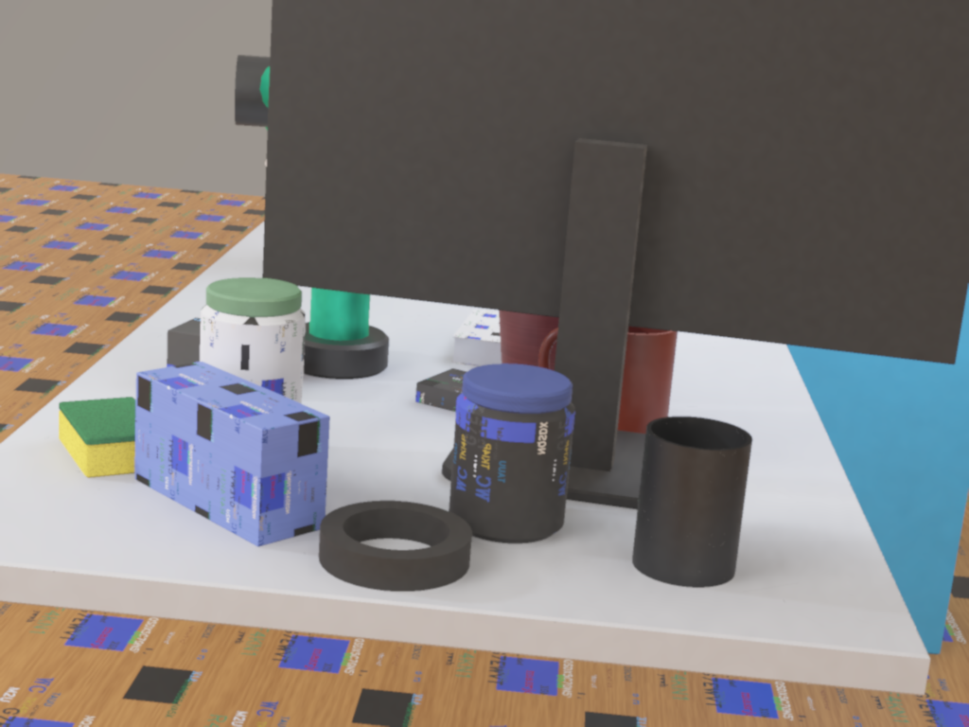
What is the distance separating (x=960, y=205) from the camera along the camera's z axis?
118.0 centimetres

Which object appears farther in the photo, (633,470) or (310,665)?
(310,665)

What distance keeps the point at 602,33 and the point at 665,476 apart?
369 mm

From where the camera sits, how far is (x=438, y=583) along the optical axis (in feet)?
3.410

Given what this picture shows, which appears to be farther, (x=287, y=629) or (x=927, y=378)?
(x=927, y=378)

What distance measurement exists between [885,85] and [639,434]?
380 millimetres

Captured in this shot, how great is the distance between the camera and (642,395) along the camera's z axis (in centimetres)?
137.4

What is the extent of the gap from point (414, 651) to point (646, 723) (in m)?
0.377

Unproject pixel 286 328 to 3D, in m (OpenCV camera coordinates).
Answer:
(-0.157, -0.028, 1.196)

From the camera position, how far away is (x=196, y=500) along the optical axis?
1.132m

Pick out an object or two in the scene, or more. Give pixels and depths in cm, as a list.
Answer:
- jar [512, 452]: 109.9 cm
- sponge [99, 434]: 118.8 cm

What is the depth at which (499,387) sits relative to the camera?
1103mm

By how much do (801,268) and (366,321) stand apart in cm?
47.8

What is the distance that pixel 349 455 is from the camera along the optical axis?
4.208 feet

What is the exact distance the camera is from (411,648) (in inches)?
90.54

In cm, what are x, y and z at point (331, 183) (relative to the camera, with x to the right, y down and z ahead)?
(-12.8, -15.1, 127.3)

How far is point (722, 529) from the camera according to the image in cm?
106.6

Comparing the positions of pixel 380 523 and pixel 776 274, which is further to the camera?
pixel 776 274
